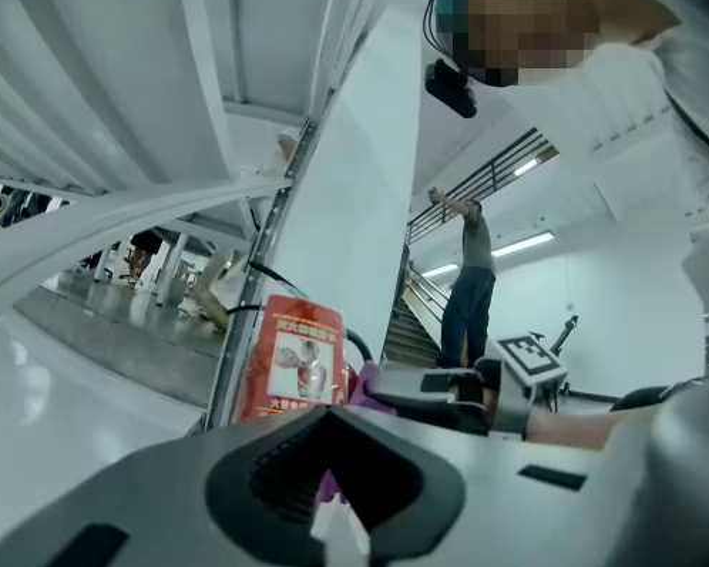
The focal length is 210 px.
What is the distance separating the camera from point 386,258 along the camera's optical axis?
0.385 meters

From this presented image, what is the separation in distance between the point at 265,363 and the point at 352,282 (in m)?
0.225

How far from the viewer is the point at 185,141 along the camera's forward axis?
0.177 metres

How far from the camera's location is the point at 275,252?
0.328m

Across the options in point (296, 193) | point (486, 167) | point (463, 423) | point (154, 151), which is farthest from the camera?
point (486, 167)

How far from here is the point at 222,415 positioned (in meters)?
0.342

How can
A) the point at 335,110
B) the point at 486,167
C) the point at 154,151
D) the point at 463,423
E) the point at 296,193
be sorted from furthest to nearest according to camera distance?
1. the point at 486,167
2. the point at 335,110
3. the point at 296,193
4. the point at 154,151
5. the point at 463,423

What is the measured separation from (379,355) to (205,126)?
38.7 centimetres

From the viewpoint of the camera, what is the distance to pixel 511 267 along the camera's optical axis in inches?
153.94

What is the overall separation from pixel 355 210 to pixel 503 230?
13.963 feet

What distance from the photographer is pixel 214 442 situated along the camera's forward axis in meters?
0.053

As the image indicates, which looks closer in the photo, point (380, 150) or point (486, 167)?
point (380, 150)

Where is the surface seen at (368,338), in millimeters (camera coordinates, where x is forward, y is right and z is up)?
(352, 23, -91)

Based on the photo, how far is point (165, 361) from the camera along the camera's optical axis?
354 millimetres

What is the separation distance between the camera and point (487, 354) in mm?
183

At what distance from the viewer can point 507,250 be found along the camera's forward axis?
3.548 metres

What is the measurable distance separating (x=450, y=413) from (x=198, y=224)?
0.565 m

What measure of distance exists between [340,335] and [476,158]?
508.1 centimetres

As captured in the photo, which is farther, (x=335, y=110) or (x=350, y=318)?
(x=335, y=110)

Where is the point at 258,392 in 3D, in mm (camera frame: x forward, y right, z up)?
(137, -70, -81)

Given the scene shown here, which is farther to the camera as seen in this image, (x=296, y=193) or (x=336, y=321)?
(x=296, y=193)

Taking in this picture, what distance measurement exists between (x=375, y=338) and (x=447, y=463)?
0.306 m

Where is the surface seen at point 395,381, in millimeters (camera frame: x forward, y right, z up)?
(181, 38, -87)
